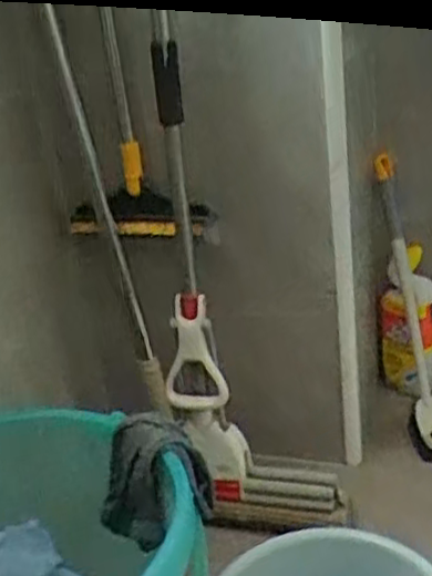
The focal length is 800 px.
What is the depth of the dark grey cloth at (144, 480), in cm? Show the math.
Endpoints: (148, 411), (148, 552)
Physical size ≈ 14.0 cm
Size in pixels = 552 - 411 = 141 px
Depth = focal length * physical size / size in pixels = 800 * 14.0 / 141 = 79.4 cm
